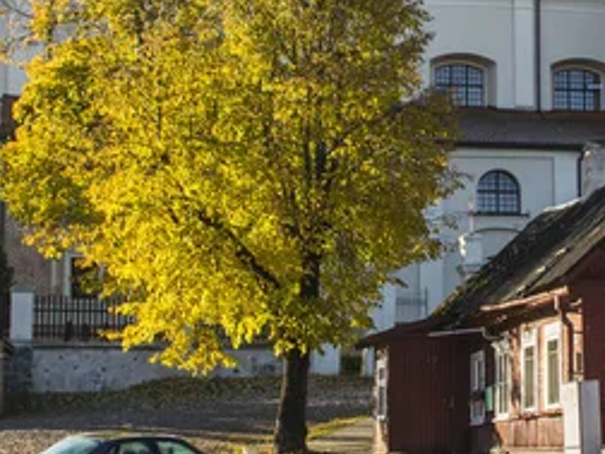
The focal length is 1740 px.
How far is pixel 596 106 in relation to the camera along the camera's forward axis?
5476 cm

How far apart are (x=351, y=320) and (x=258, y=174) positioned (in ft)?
10.00

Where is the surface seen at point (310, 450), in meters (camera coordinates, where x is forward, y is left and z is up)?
(29.62, -0.15, -3.78)

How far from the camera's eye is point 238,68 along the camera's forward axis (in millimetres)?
27862

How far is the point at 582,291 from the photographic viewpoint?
22902 millimetres

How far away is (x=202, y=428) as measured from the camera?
3233 cm

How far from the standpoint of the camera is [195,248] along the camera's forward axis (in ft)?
89.8

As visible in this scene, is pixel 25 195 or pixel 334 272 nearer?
pixel 334 272

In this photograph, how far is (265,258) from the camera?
91.4 feet

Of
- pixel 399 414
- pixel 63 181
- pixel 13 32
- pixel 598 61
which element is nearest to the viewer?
pixel 399 414

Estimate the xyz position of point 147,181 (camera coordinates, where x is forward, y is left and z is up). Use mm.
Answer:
(27379, 2422, 719)

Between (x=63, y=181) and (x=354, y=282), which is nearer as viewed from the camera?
(x=354, y=282)

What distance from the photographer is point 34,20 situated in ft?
132

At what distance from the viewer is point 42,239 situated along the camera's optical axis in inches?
1506

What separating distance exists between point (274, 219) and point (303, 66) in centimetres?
251

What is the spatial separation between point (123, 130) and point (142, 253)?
6.90 feet

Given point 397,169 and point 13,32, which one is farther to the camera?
point 13,32

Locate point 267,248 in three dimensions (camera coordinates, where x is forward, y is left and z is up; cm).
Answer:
(2784, 55, -34)

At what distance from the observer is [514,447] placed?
24888mm

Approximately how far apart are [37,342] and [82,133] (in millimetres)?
5590

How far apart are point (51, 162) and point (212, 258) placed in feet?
35.9

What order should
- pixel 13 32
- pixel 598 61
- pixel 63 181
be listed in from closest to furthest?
1. pixel 63 181
2. pixel 13 32
3. pixel 598 61

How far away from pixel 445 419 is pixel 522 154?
23.3 meters
